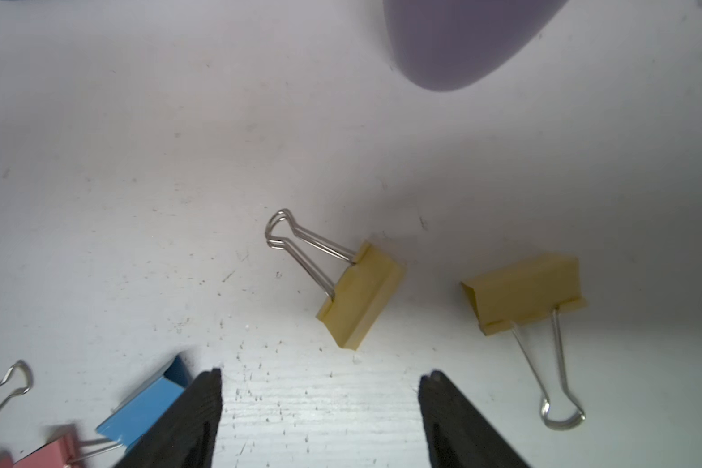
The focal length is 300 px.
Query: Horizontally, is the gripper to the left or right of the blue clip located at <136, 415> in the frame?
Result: Right.
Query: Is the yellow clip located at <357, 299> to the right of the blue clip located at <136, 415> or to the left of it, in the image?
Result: Right.
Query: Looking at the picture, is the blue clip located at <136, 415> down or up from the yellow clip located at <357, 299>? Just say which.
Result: Down.
